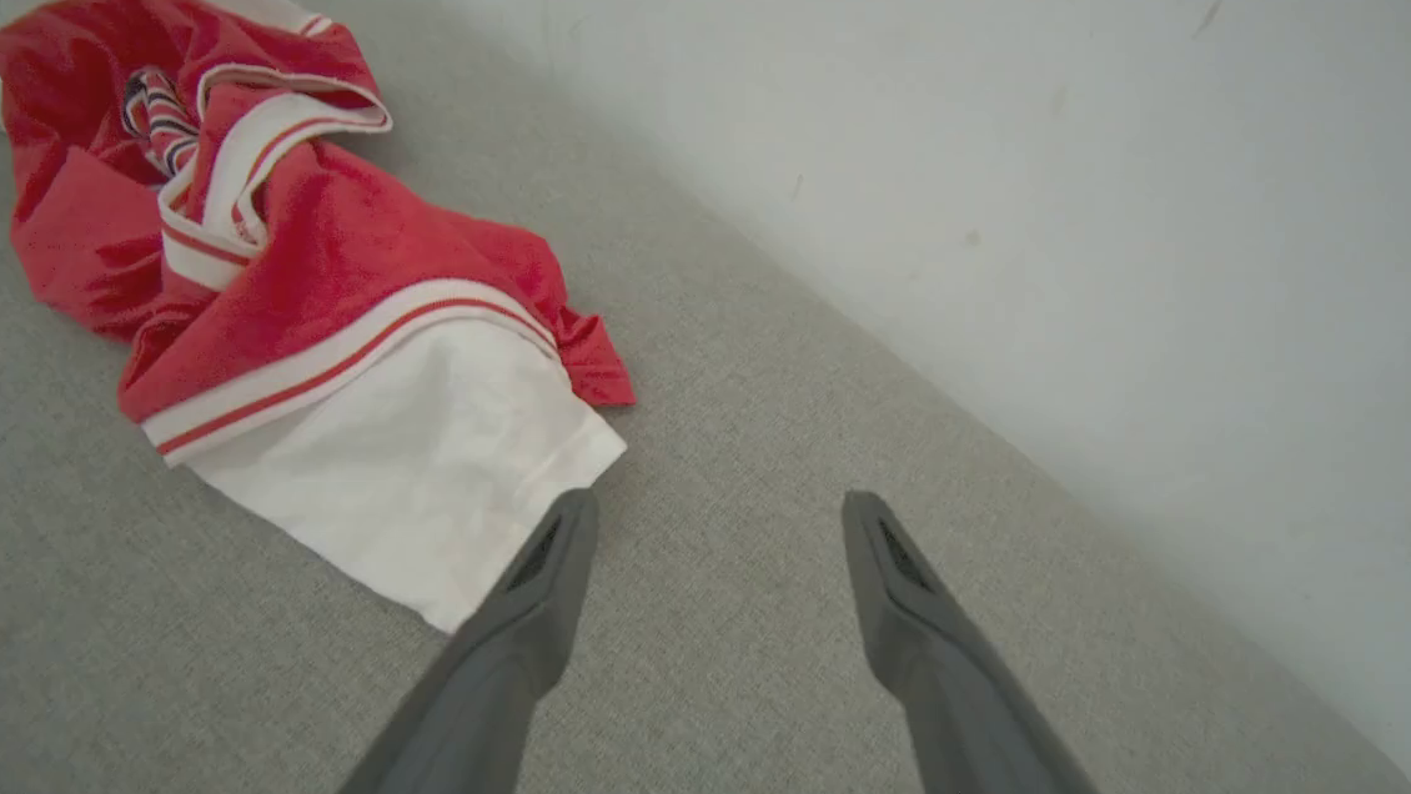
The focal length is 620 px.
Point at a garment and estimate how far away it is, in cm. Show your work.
Position in the image: (367, 373)
Edge pixels: (130, 418), (389, 176)
Size in the image = √((389 - 130)² + (418 - 176)²) = 354 px
Actual size ≈ 12.3 cm
Depth = focal length · actual size / size in the image = 620 · 12.3 / 354 = 21.5 cm
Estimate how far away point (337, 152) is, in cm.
24.3
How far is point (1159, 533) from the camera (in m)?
0.43
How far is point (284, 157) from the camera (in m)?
0.23
